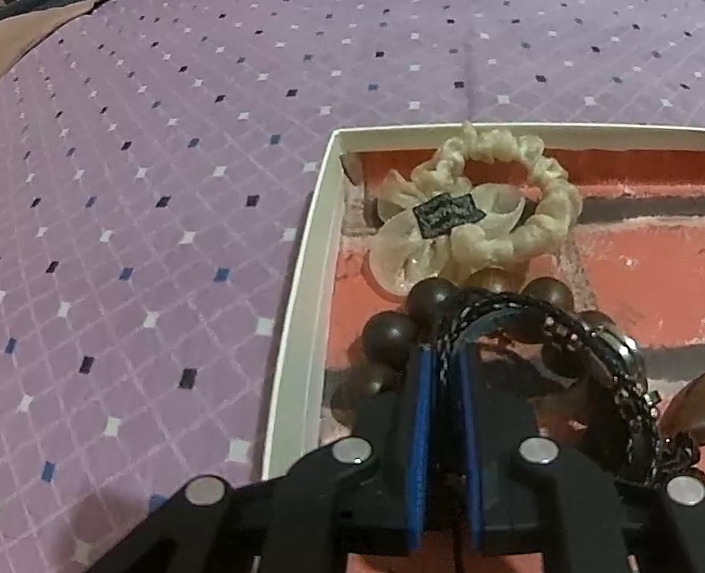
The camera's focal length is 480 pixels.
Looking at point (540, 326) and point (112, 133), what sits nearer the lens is point (540, 326).
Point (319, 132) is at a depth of 25.9 cm.
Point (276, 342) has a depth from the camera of 17.6 cm.
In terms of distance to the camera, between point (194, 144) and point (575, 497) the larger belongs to point (194, 144).
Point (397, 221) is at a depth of 18.5 cm.
